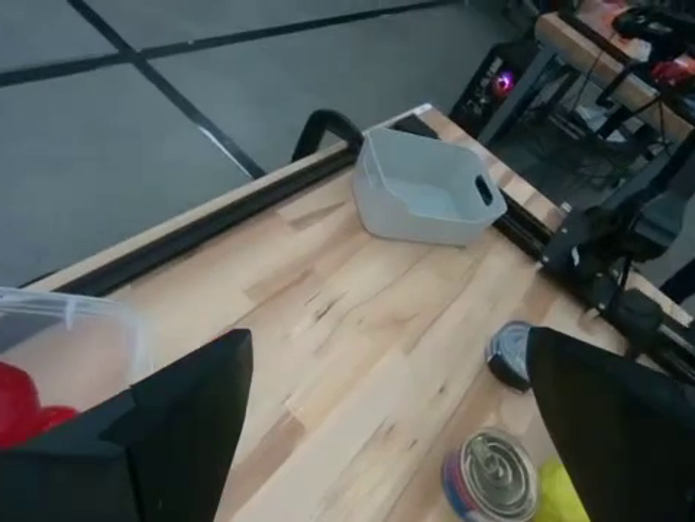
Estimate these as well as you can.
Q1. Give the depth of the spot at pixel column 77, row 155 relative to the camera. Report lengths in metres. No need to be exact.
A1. 1.64 meters.

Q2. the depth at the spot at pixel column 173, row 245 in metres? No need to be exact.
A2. 0.49 meters.

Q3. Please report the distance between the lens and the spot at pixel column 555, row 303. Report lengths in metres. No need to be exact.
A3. 0.69 meters.

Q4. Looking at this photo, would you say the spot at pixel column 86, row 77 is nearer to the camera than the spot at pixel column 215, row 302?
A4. No.

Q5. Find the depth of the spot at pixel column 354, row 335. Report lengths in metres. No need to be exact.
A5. 0.52 meters.

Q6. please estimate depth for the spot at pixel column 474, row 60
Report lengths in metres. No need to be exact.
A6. 3.54 meters.

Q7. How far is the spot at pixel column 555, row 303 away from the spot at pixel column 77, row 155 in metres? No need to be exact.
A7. 1.63 meters.

